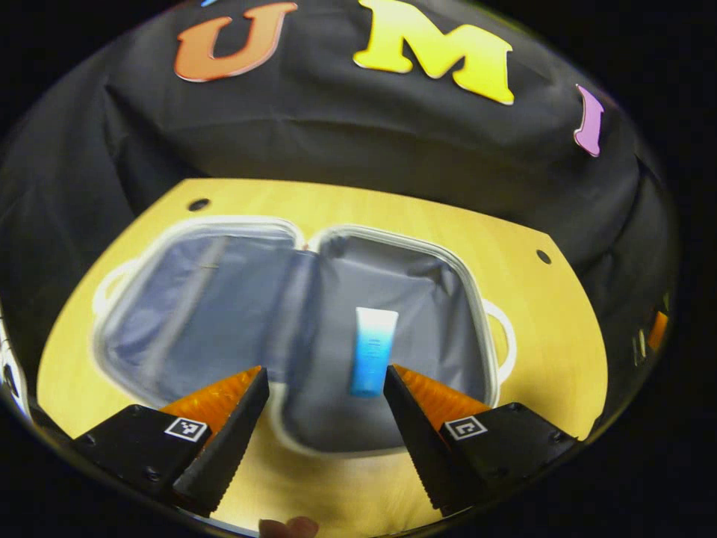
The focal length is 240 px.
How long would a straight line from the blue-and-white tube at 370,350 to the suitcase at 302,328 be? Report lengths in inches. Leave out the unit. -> 3.3
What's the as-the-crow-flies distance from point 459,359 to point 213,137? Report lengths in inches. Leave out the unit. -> 26.7
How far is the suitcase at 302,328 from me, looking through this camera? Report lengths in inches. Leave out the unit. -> 8.1
